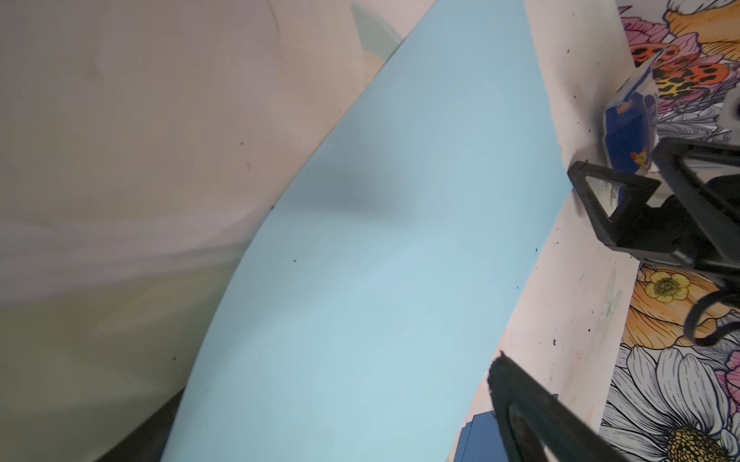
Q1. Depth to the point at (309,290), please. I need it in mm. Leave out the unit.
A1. 108

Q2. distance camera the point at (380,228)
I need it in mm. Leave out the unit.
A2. 124

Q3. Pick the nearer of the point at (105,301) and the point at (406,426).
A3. point at (105,301)

